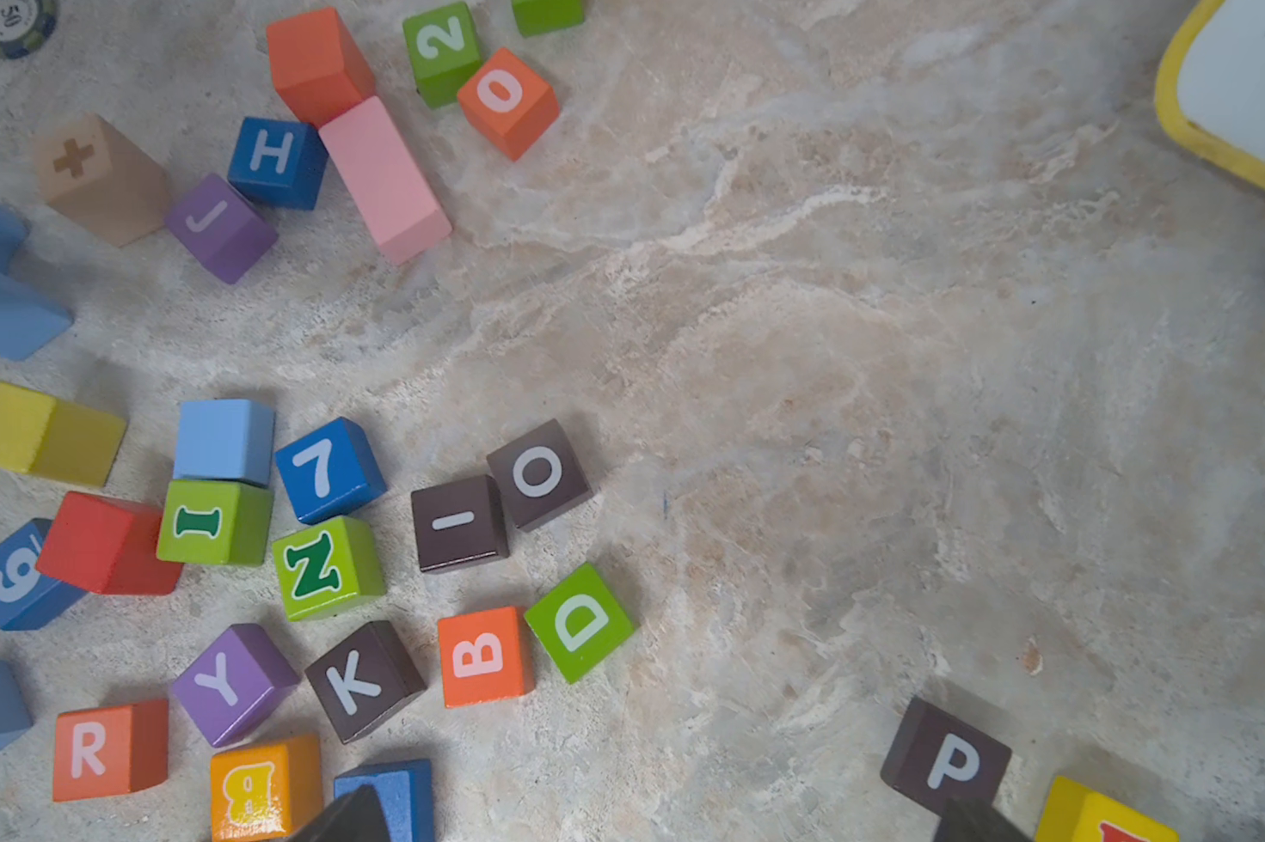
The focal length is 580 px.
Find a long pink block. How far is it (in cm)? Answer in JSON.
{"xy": [369, 154], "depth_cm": 24.6}
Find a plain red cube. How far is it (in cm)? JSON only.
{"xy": [106, 533], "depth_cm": 21.2}
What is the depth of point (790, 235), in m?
0.244
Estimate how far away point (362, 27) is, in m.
0.277
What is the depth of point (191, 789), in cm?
22.4
